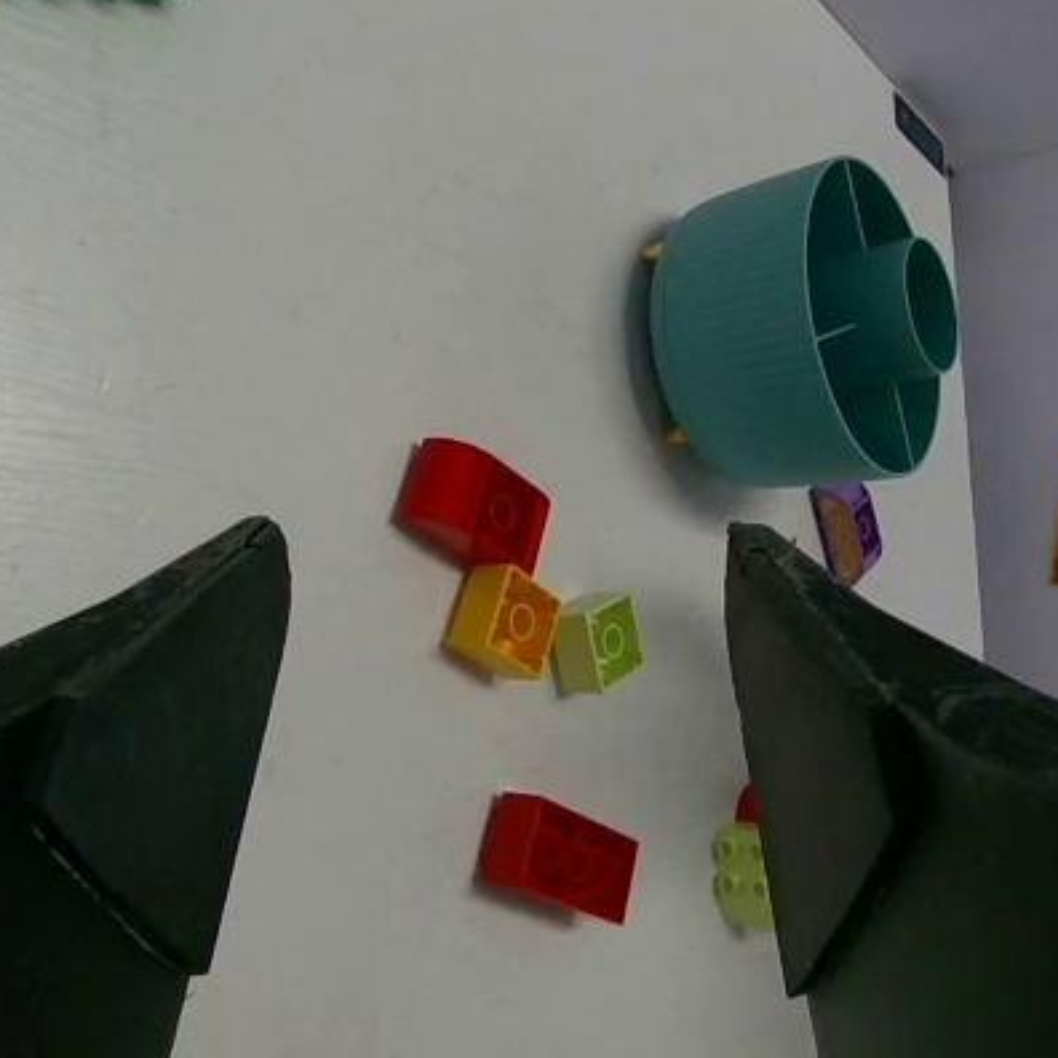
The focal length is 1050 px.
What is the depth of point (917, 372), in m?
0.453
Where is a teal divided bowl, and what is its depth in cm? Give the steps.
Pixel: (802, 308)
Endpoints: (790, 173), (818, 482)
Span in pixels = √((818 - 790)² + (482 - 173)²) = 310 px
Actual span ≈ 13.5 cm
Depth = focal length × actual span / span in pixels = 1050 × 13.5 / 310 = 45.7 cm
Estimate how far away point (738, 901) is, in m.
0.478
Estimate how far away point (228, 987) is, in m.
0.293
